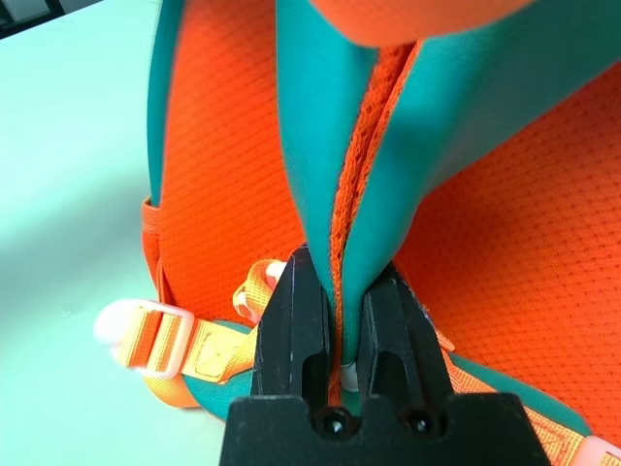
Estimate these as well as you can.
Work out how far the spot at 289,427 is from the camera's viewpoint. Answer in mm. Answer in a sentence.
The camera sees the spot at 289,427 at a depth of 60mm.
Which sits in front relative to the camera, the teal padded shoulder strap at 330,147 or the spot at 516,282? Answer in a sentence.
The nearer to the camera, of the teal padded shoulder strap at 330,147 and the spot at 516,282, is the teal padded shoulder strap at 330,147.
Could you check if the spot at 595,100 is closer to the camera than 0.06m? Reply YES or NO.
NO.
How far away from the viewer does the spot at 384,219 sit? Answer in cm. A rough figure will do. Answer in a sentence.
Seen from the camera, the spot at 384,219 lies at a depth of 8cm.
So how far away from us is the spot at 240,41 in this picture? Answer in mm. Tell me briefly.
The spot at 240,41 is at a depth of 115mm.
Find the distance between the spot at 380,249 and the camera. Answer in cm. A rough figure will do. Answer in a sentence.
The distance from the camera to the spot at 380,249 is 8cm.
